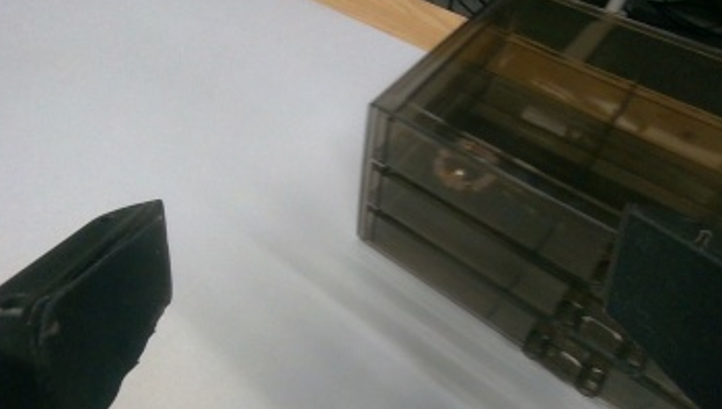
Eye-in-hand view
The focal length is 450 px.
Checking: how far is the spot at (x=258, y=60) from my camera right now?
approx. 0.350 m
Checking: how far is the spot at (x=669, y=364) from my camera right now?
approx. 0.078 m
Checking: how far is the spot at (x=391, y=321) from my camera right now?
approx. 0.233 m
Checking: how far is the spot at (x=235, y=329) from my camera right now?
approx. 0.226 m
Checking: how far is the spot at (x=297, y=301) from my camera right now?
approx. 0.237 m
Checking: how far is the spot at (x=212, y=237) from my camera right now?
approx. 0.256 m
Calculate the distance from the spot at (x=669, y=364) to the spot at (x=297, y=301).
approx. 0.182 m
